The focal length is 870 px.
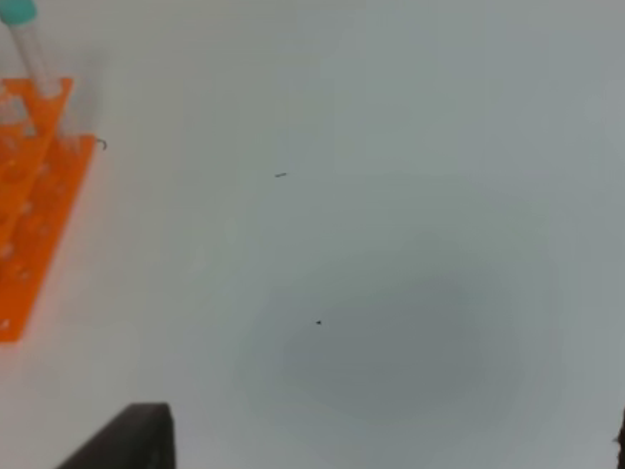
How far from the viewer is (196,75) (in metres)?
0.608

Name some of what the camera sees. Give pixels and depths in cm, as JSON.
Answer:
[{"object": "plain white matte worktop", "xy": [452, 182], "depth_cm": 51.6}]

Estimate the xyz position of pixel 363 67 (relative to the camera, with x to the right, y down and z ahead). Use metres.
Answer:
(0.035, -0.115, 0.599)

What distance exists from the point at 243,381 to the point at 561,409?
0.154 metres

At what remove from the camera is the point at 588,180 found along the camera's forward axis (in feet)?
1.660

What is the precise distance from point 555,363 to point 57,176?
0.987ft

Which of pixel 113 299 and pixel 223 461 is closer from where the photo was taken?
pixel 223 461

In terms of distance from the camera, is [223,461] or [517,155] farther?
[517,155]

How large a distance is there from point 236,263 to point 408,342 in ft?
0.359

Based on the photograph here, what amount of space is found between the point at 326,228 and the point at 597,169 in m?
0.166

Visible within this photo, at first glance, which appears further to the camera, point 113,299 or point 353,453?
point 113,299

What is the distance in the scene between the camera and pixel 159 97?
593mm

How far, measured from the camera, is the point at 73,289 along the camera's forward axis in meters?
0.486

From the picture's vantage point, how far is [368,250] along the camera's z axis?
48.5 cm

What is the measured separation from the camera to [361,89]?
584 millimetres

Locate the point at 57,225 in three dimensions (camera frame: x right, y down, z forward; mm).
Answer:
(-144, -5, 508)

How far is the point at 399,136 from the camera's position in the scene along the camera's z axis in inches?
21.59

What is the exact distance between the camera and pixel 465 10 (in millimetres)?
637
